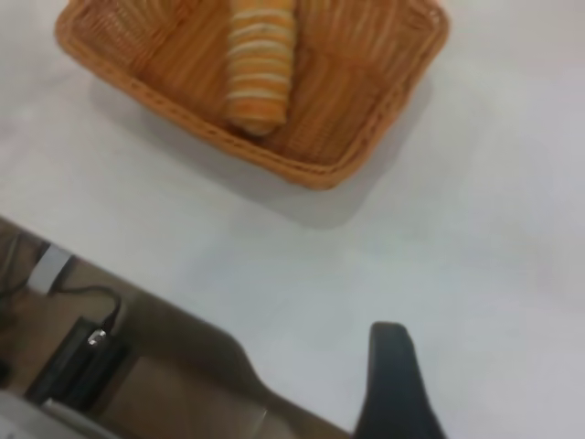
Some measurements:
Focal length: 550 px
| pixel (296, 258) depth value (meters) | 0.484 |
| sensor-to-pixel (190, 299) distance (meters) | 0.474 |
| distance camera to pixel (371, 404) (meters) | 0.092 |
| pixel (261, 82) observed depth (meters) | 0.477 |
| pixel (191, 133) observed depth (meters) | 0.436 |
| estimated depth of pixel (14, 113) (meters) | 0.543 |
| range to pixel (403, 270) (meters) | 0.477 |
